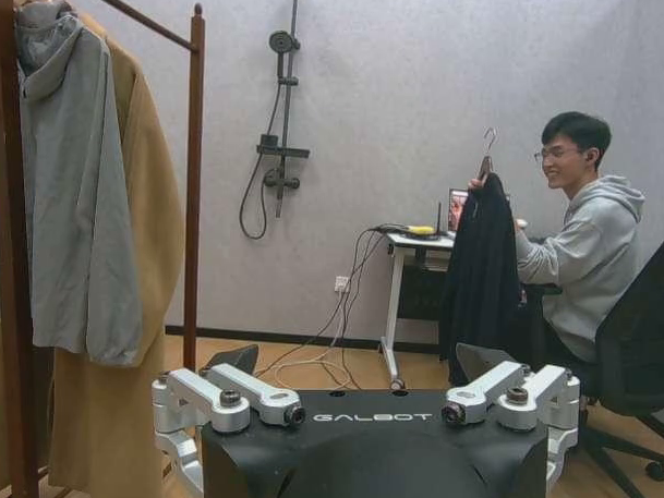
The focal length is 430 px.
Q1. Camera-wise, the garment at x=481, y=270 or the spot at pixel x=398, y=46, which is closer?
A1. The garment at x=481, y=270

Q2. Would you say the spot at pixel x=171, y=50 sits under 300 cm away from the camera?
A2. Yes

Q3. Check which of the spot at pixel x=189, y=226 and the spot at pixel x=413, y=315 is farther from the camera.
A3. The spot at pixel x=413, y=315

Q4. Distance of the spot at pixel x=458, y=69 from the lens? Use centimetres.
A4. 233 cm

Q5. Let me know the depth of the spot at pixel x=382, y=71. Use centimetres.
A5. 232 cm

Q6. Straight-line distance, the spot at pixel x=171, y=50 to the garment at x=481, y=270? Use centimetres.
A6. 196 cm

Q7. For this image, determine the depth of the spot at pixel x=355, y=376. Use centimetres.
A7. 222 cm

